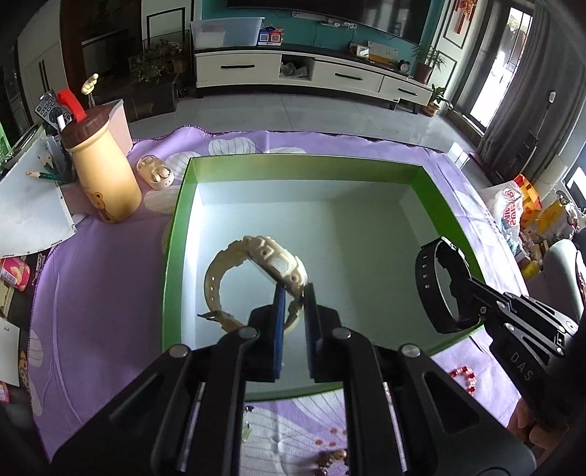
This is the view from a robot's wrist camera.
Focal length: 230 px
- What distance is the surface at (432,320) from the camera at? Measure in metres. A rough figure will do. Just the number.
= 0.12
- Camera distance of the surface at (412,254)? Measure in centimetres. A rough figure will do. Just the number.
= 25
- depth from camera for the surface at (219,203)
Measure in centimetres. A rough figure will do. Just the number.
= 25
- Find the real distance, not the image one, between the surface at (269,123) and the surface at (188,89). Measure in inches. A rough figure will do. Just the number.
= 31
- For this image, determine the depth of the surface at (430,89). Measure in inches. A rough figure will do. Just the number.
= 60
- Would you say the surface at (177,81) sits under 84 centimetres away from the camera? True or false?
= False
